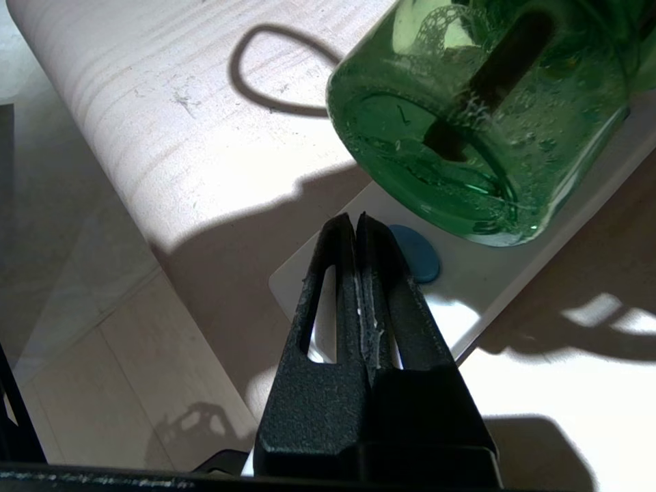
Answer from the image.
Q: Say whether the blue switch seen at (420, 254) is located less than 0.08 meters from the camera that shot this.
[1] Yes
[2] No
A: [2]
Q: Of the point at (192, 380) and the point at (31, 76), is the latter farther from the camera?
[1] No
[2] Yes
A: [2]
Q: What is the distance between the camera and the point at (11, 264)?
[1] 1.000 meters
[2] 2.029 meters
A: [1]
